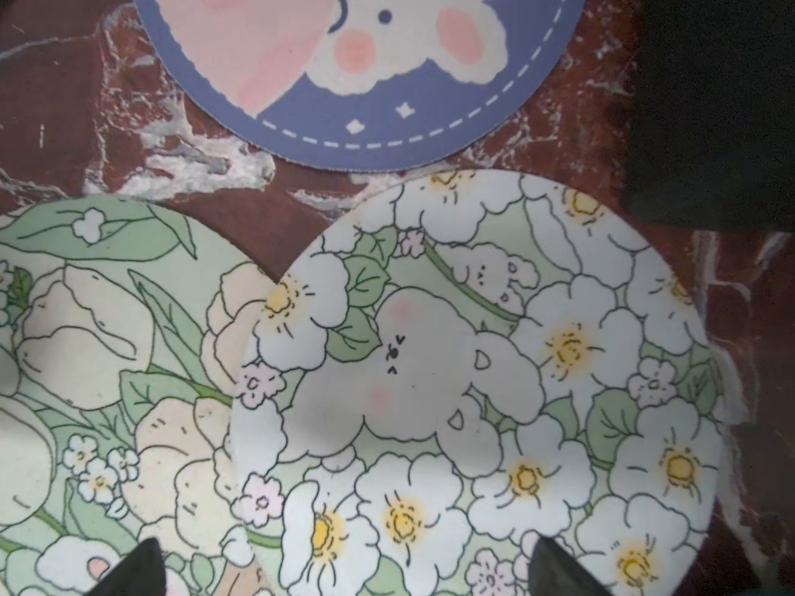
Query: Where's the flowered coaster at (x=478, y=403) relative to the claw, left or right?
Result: right
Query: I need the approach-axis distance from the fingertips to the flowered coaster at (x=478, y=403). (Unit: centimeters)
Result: 6.1 centimeters
